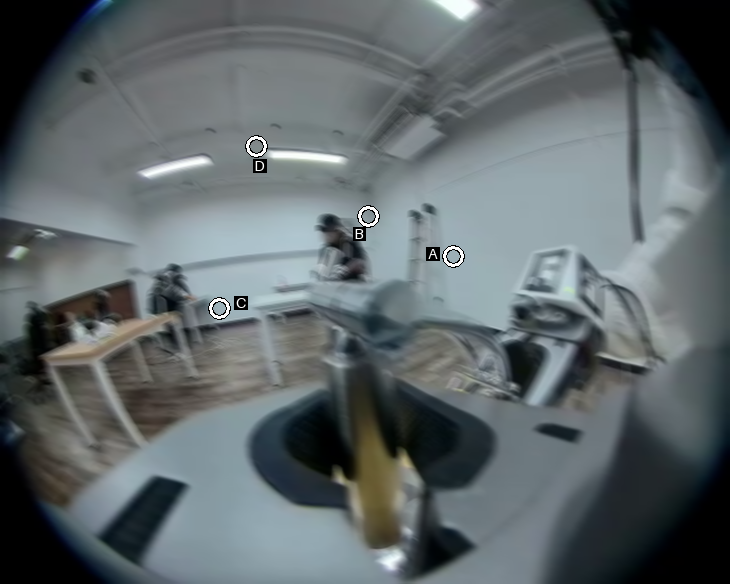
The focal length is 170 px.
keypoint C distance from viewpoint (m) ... 3.18
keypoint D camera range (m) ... 2.22
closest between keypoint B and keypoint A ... keypoint A
